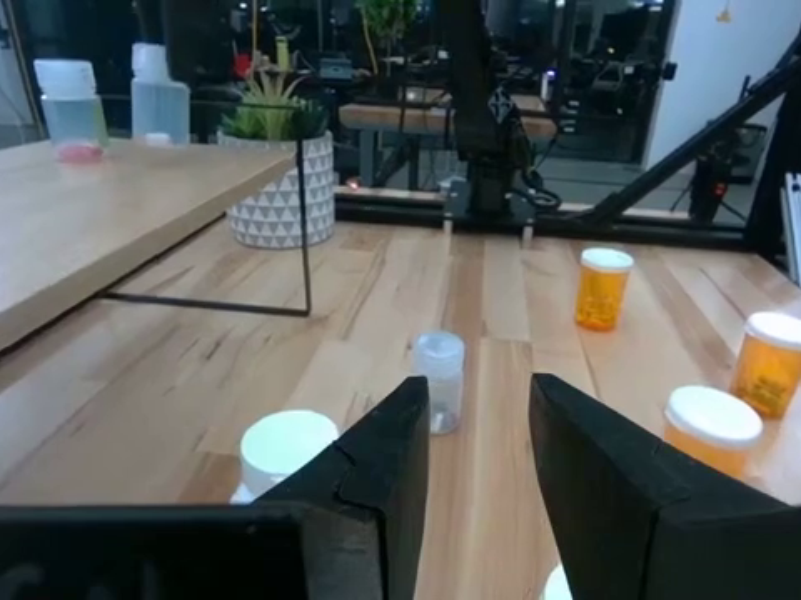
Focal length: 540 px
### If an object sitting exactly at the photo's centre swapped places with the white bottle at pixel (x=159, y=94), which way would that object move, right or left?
left

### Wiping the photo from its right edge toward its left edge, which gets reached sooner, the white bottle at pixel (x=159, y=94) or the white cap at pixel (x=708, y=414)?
the white cap

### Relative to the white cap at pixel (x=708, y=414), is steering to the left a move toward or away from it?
away from

